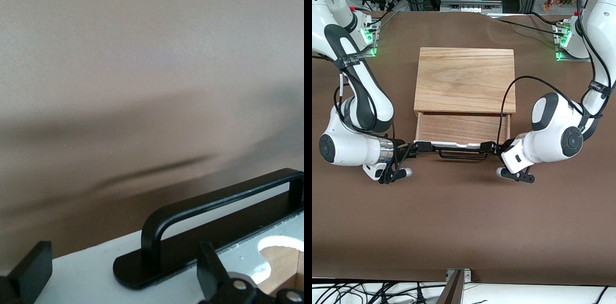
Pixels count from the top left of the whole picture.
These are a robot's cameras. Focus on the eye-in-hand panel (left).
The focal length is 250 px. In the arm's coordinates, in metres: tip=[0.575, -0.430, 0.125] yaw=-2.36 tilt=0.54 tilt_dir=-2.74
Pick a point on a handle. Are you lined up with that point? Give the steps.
Handle: pixel (220, 202)
Spot straight below the gripper: (124, 247)
Gap right in the picture ≈ 0.065 m
Gap up in the picture ≈ 0.026 m
Picture right, in the arm's axes = (cos(yaw), sin(yaw)) = (cos(-2.36), sin(-2.36)) = (-0.710, -0.704)
Picture up, in the arm's axes = (-sin(yaw), cos(yaw)) = (0.704, -0.710)
Move = gap right × picture right + gap up × picture up = 0.065 × (-0.710, -0.704) + 0.026 × (0.704, -0.710) = (-0.028, -0.064) m
Target = tip + move = (0.575, -0.430) + (-0.028, -0.064) = (0.547, -0.494) m
Length of the move = √((-0.028)² + (-0.064)²) = 0.070 m
Lined up (within 0.02 m)? 0.070 ≥ 0.02, so no
